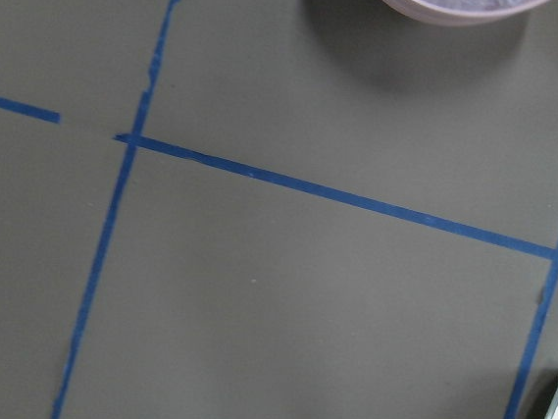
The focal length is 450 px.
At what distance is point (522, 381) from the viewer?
408 mm

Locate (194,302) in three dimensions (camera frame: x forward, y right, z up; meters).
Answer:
(0.415, -0.077, -0.085)

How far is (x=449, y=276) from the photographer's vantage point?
40.8 cm

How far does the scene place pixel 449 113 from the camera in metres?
0.405

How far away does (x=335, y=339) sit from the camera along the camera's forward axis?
1.352 feet

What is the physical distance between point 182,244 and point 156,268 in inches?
1.28

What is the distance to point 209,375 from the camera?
1.364 ft

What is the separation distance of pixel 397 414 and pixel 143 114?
0.358 m

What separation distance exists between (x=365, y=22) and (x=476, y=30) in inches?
3.90

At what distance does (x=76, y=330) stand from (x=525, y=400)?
1.359 feet

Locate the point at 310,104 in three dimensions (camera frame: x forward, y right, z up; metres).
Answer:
(0.409, 0.028, 0.095)

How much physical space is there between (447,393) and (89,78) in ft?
1.422

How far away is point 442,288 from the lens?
1.340ft

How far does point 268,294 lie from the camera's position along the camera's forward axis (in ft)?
1.356

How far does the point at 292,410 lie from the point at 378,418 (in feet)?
0.255

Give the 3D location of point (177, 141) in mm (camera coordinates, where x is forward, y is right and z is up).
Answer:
(413, -92, 62)

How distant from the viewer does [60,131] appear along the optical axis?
1.365ft

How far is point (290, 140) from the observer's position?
41.0cm
